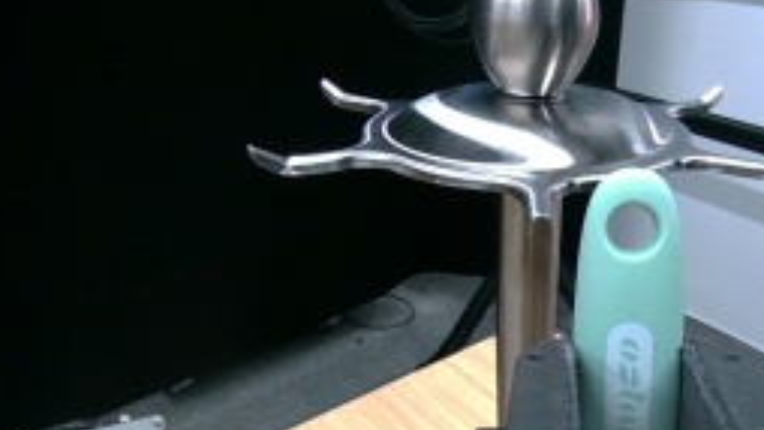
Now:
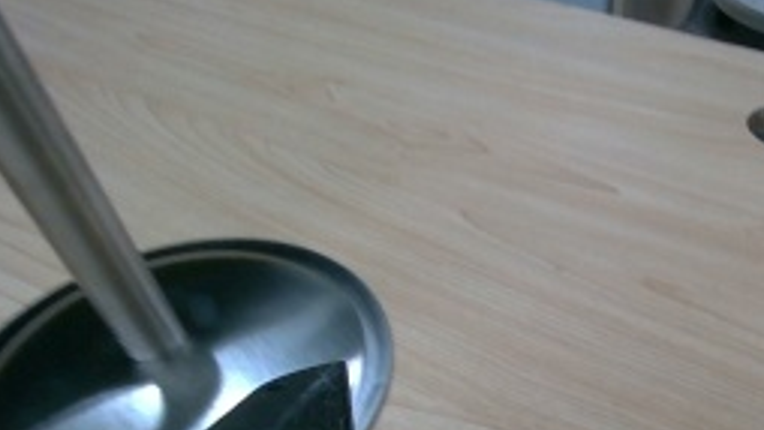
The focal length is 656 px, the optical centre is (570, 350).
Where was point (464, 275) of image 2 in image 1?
out of view
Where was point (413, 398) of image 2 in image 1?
out of view
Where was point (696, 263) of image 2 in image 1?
out of view
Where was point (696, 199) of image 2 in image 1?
out of view
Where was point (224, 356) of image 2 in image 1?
out of view
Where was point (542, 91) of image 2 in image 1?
out of view
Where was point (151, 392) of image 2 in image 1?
out of view
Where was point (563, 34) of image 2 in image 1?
out of view
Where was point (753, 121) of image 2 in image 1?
out of view
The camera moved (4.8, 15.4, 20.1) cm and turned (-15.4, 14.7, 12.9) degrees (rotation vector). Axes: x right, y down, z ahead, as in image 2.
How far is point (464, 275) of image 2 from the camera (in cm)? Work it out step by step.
Match in image 1: out of view, so can't triangulate
Estimated depth ~ 27.4 cm
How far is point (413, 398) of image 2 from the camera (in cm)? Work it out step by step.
Match in image 1: out of view, so can't triangulate
Estimated depth ~ 23.1 cm
